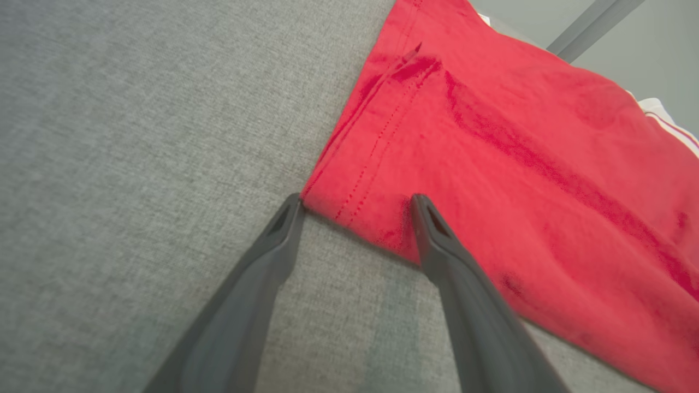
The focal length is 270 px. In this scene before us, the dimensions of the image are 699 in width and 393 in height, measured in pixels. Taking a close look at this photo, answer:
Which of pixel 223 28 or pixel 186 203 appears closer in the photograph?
pixel 186 203

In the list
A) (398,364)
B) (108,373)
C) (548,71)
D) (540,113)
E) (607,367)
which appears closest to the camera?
(108,373)

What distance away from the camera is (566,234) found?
130 mm

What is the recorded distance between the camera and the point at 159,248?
81 mm

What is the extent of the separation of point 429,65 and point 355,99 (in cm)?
5.3

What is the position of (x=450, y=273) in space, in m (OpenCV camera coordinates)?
(0.028, 0.024, 0.074)

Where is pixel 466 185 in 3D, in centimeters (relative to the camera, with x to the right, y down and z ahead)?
(5.4, -0.1, 12.4)

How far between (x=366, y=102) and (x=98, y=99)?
0.348ft

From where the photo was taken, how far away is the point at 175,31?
0.116m

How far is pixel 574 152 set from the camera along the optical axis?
165mm

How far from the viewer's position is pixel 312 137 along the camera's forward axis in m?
0.112

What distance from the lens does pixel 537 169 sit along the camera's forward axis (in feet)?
0.473

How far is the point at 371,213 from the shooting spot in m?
0.103

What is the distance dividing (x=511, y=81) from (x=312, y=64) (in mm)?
136

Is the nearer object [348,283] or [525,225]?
[348,283]

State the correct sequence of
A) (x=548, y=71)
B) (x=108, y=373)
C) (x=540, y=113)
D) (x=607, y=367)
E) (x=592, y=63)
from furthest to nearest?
1. (x=592, y=63)
2. (x=548, y=71)
3. (x=540, y=113)
4. (x=607, y=367)
5. (x=108, y=373)

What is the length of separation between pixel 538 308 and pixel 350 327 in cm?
8.2

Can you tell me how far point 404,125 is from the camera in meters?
0.127

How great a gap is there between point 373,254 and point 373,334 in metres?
0.027

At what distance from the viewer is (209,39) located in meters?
0.119

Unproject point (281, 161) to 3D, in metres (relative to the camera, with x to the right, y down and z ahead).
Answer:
(-0.026, -0.010, 0.104)

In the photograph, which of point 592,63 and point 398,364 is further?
point 592,63

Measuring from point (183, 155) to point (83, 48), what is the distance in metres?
0.065
